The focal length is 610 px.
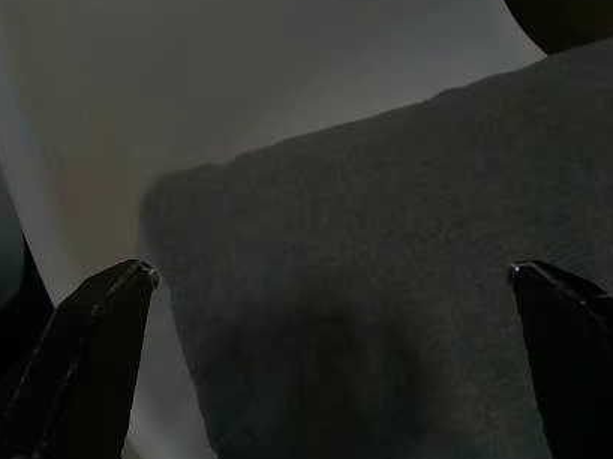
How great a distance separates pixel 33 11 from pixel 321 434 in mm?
222

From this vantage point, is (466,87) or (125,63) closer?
(125,63)

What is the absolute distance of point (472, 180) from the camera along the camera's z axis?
32.5 cm

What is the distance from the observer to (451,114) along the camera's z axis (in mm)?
353

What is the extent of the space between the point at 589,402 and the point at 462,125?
0.277 metres

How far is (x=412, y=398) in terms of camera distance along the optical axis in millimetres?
277

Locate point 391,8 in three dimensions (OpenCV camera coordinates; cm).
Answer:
(5.9, -15.4, 42.4)

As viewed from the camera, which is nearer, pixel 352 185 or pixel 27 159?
pixel 27 159

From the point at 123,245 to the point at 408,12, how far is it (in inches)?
10.07

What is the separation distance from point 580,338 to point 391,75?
37.8 cm

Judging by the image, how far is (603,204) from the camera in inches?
12.49

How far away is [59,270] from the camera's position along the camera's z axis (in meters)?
0.309

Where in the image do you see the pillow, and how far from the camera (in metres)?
(433,291), 0.295 metres

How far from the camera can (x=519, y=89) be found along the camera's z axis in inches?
14.16

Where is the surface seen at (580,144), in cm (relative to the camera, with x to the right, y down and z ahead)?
(14.8, -4.6, 33.4)

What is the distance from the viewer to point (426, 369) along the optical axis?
11.07 inches

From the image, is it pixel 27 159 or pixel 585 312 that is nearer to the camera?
pixel 585 312

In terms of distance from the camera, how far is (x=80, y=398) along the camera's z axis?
7.6 cm
